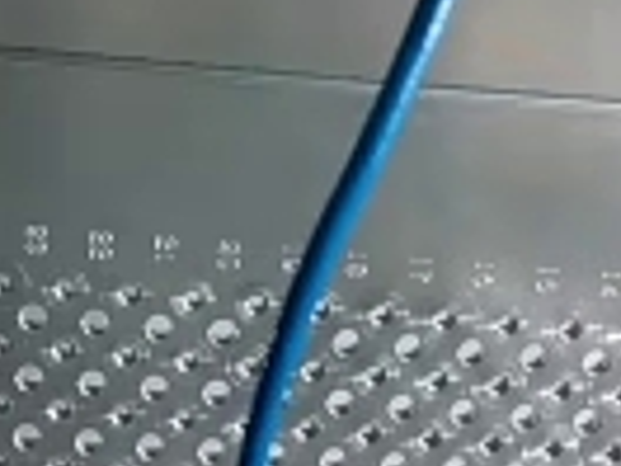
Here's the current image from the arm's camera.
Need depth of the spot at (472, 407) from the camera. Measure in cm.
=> about 45.7 cm
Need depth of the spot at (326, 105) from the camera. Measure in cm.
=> about 43.4 cm
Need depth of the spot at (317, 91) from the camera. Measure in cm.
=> about 43.3 cm
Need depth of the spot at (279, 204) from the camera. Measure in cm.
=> about 43.9 cm
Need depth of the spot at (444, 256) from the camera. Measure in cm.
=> about 44.5 cm
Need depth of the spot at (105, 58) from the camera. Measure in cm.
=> about 43.0 cm
